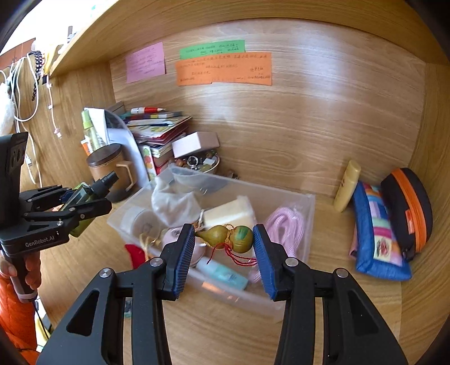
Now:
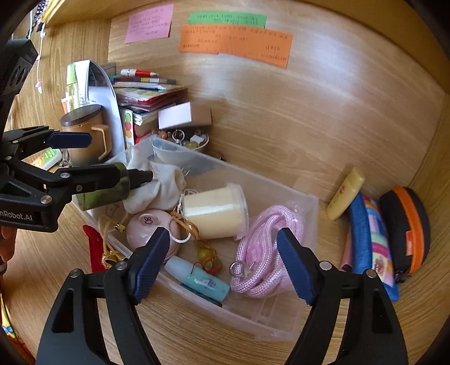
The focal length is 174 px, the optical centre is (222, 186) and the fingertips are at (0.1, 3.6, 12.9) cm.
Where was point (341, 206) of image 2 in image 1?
[345, 198]
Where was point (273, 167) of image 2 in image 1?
[279, 174]
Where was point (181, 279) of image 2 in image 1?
[209, 276]
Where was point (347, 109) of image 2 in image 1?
[333, 109]
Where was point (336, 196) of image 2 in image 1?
[339, 190]
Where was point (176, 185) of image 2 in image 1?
[197, 203]
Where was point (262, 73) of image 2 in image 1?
[252, 93]
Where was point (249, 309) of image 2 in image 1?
[265, 295]
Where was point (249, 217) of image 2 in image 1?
[257, 221]
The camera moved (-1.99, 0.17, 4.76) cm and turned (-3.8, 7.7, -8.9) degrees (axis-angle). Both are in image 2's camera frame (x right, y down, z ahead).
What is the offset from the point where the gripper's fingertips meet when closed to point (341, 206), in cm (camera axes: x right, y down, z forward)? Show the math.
In image 1: (345, 198)
Lens distortion: noticeable, but triangulation still works here
Without the rotation = (345, 198) rotated by (3.8, -7.7, 8.9) degrees = (310, 202)
Parallax in x = 310 − 341 = -31 px
Pixels from centre = 310 − 222 = 88 px
Depth = (focal length × move right − pixels from centre × move ahead) / parallax = (174 × (-1.99) − 88 × 4.76) / (-31) = (-346.26 − 418.88) / (-31) = -765.14 / (-31) = 24.7 cm
Right of the camera ≈ 20.6 cm
Down from the camera ≈ 3.5 cm
Offset = (right, down, depth) − fingertips = (20.6, 3.5, 24.7) − (0.1, 3.6, 12.9) = (20.5, -0.1, 11.8) cm
Is that point where the fingertips would close? no
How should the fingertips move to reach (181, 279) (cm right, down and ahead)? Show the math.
In image 1: (209, 276)
Lens distortion: noticeable, but triangulation still works here
Without the rotation = (209, 276) rotated by (3.8, -7.7, 8.9) degrees = (173, 259)
Parallax in y = 259 − 279 = -20 px
Pixels from centre = 259 − 186 = 73 px
Depth = (focal length × move down − pixels from centre × move ahead) / parallax = (174 × 0.17 − 73 × 4.76) / (-20) = (29.58 − 347.48) / (-20) = -317.9 / (-20) = 15.9 cm
Right of the camera ≈ -4.2 cm
Down from the camera ≈ 9.7 cm
Offset = (right, down, depth) − fingertips = (-4.2, 9.7, 15.9) − (0.1, 3.6, 12.9) = (-4.3, 6.1, 3.0) cm
Is that point where the fingertips would close? no
